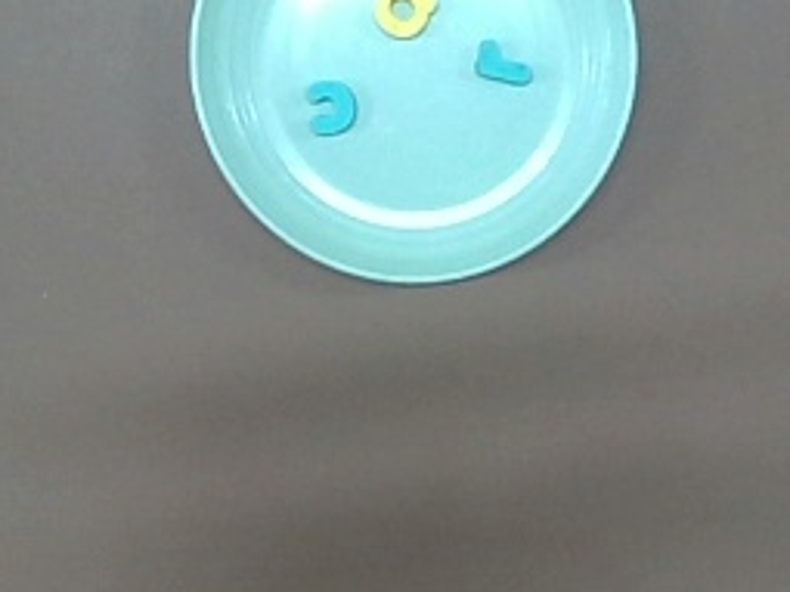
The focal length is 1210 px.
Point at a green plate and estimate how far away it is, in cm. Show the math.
Position in the image: (271, 159)
Edge pixels: (190, 57), (639, 57)
Size in pixels = 639 - 190 = 449 px
Physical size ≈ 19.9 cm
Distance = focal length · physical size / size in pixels = 1210 · 19.9 / 449 = 53.6 cm
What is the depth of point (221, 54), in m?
0.537
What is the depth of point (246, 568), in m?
0.601
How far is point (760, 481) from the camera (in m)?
0.592
